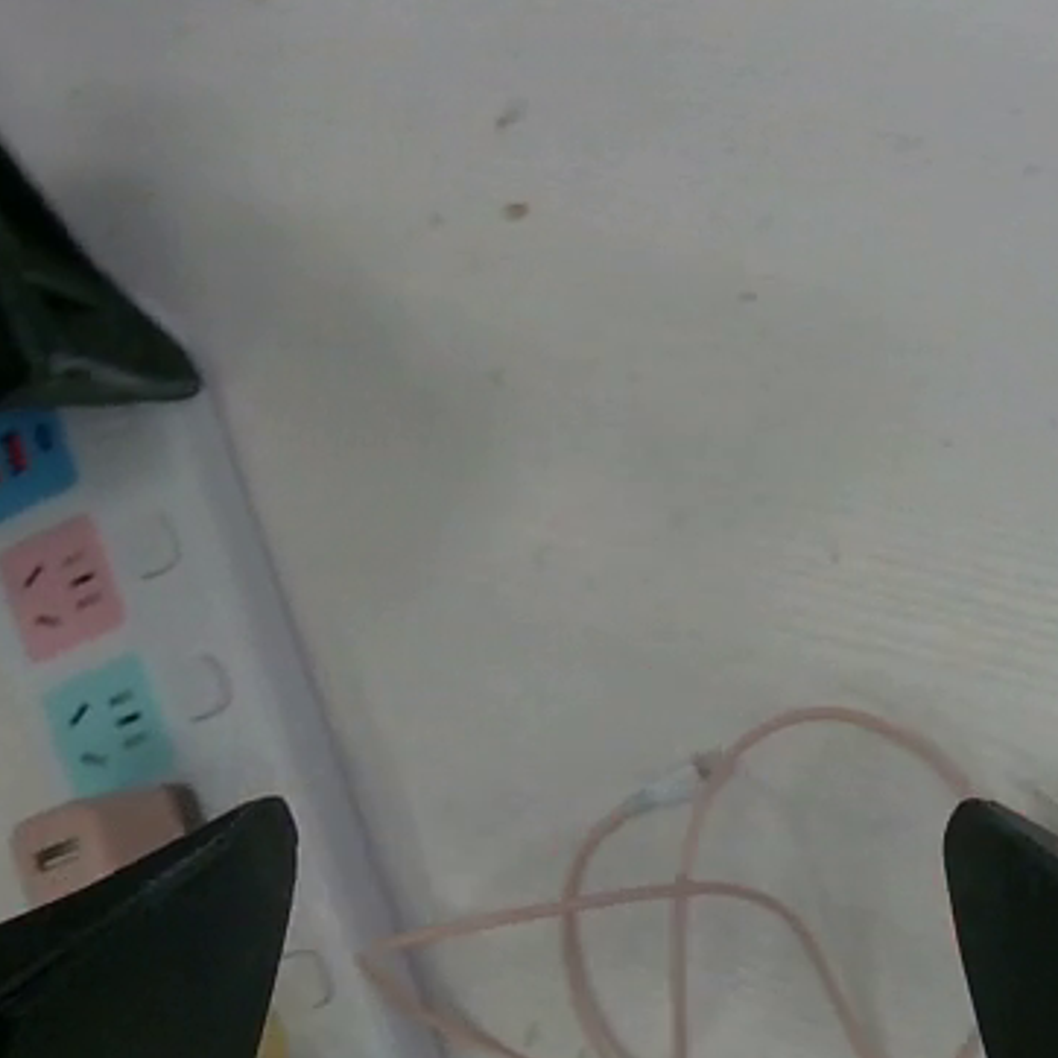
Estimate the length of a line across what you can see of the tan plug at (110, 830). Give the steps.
Physical size ≈ 4.6 cm
Opposite edges: (15, 869), (191, 798)
Apparent size = √((191 - 15)² + (869 - 798)²) = 190 px
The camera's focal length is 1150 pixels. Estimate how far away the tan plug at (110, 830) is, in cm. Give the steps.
Distance from the camera = focal length × physical size / apparent size = 1150 × 4.6 / 190 = 27.8 cm
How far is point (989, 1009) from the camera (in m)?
0.13
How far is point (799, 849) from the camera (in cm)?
30.7
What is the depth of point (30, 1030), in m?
0.08
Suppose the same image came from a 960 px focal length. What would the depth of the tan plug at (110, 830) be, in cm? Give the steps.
Distance from the camera = focal length × physical size / apparent size = 960 × 4.6 / 190 = 23.2 cm
